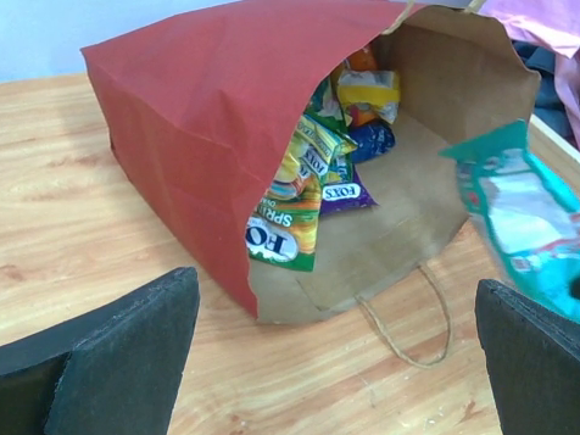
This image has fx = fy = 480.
**Question:** How far are the fingers' ends from the red paper bag near (208, 88)? Roughly is fine. Answer in a sentence.
**Answer:** The straight-line distance between the gripper tips and the red paper bag near (208, 88) is 20cm.

